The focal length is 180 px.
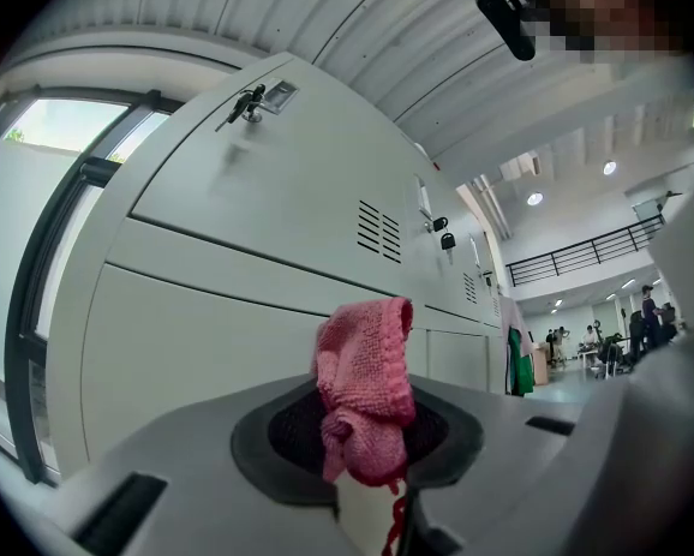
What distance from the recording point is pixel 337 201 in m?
0.174

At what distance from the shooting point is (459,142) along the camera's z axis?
1192mm

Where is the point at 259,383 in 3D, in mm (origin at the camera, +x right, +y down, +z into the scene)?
(-53, 63, 93)

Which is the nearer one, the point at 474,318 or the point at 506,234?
the point at 474,318

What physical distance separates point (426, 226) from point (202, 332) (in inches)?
12.52

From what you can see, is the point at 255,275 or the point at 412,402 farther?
the point at 255,275

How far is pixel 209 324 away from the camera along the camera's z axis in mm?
87

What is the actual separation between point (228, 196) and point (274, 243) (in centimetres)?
4.8

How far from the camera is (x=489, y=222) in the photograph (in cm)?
449.8

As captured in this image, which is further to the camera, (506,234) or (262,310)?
(506,234)

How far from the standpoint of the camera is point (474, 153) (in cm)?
111.9

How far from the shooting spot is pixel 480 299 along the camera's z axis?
400 millimetres

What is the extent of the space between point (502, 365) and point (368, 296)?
63.6 centimetres

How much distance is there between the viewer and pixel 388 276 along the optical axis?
18.9 centimetres

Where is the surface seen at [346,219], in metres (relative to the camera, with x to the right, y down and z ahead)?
(-0.001, -0.058, 0.174)

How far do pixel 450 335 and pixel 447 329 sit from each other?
0.047 feet

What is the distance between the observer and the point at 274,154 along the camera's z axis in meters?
0.142
